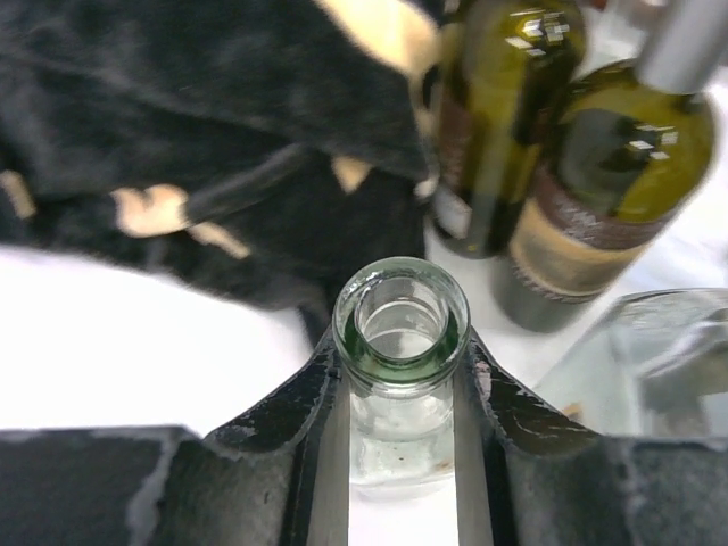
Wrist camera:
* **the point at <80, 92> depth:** 30.1 cm
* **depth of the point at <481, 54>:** 22.6 cm
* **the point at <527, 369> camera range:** 34.9 cm
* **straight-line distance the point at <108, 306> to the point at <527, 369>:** 32.4 cm
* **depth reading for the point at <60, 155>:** 33.9 cm
